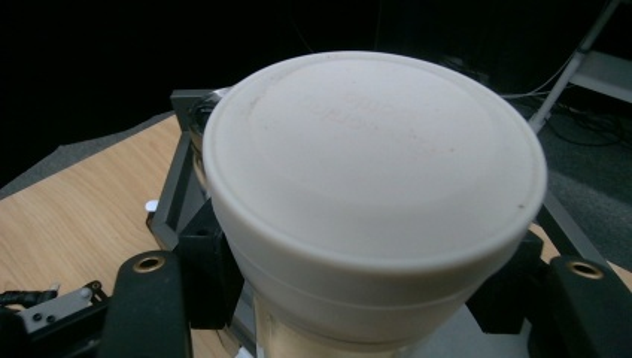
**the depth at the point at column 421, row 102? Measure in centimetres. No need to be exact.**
Approximately 7 centimetres.

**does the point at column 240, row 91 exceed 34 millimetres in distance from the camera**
Yes.

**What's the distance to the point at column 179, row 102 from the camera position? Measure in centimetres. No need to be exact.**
Approximately 19 centimetres.

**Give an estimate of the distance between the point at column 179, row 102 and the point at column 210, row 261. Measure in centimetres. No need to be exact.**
Approximately 15 centimetres.

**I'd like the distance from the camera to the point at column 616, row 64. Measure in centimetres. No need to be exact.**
Approximately 134 centimetres.

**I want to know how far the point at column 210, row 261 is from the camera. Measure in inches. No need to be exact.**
Approximately 3 inches.

